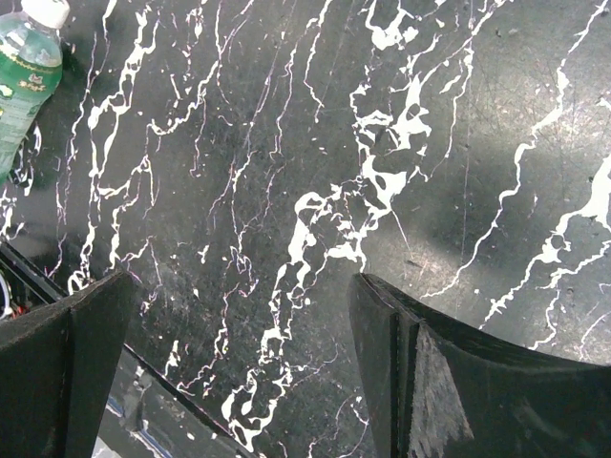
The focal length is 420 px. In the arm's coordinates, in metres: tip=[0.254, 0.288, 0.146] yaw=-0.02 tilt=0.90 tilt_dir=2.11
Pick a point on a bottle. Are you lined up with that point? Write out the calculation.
Bottle: at (12, 76)
Spot straight below the gripper: (359, 234)
Error right in the image ≈ -0.265 m
Error up in the image ≈ 0.113 m
Image right, in the arm's axes = (cos(yaw), sin(yaw)) = (cos(-0.02), sin(-0.02)) = (1.000, -0.020)
Image up, in the arm's axes = (-sin(yaw), cos(yaw)) = (0.020, 1.000)
Move = error right · image right + error up · image up = -0.265 · (1.000, -0.020) + 0.113 · (0.020, 1.000) = (-0.263, 0.118) m
Target = tip + move = (0.254, 0.288) + (-0.263, 0.118) = (-0.009, 0.406) m
Distance to move = √((-0.263)² + 0.118²) = 0.288 m
Lined up (within 0.02 m)? 0.288 ≥ 0.02, so no
